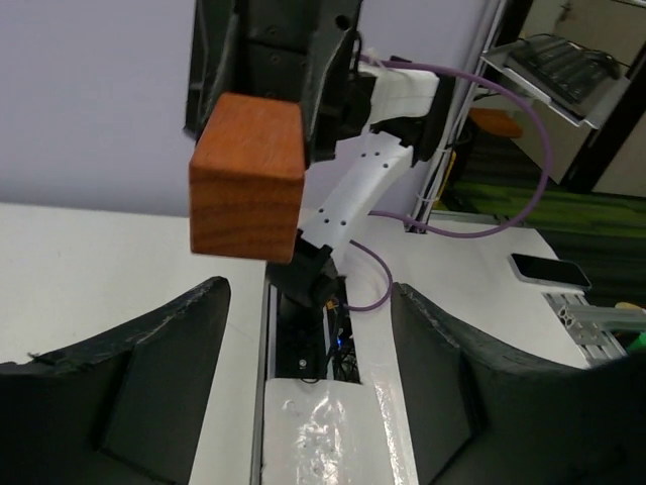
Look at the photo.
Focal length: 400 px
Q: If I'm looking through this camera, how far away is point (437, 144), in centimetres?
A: Depth: 56.0 cm.
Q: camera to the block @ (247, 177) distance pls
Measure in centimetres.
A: The camera is 10.5 cm from the block @ (247, 177).
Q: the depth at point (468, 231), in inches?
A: About 34.4 in.
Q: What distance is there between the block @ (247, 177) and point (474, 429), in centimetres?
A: That's roughly 7.8 cm.
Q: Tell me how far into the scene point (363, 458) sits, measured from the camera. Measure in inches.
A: It's about 18.0 in away.
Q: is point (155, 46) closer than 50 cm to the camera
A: Nope.
